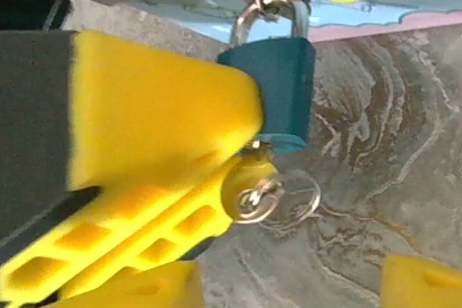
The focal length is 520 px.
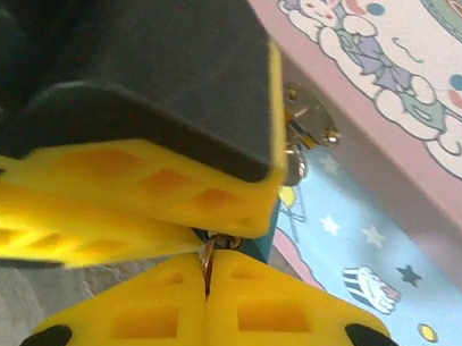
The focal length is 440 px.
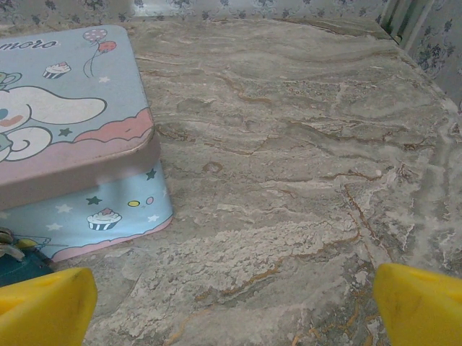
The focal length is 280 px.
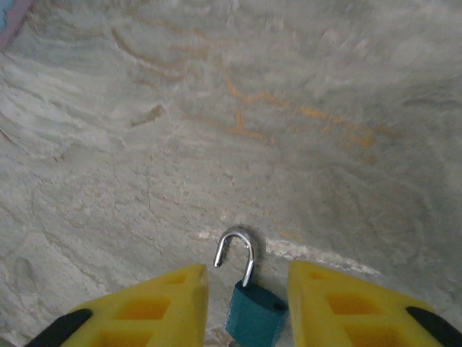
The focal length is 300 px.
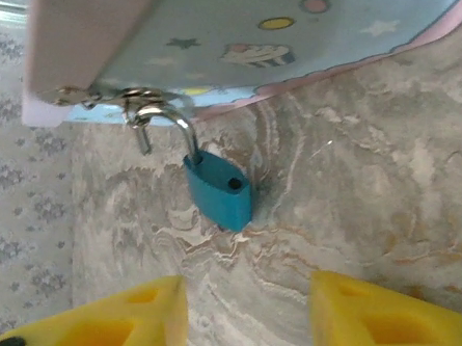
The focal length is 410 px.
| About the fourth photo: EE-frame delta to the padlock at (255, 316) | Right 0.4 centimeters, down 4.1 centimeters and forward 1.7 centimeters |
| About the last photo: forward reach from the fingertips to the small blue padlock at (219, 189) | 4.3 centimeters |
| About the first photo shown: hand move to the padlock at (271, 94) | Left 0.4 centimeters, up 2.4 centimeters and forward 3.0 centimeters |
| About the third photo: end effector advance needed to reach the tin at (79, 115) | 6.3 centimeters |
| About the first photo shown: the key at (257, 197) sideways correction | Left 0.8 centimeters |
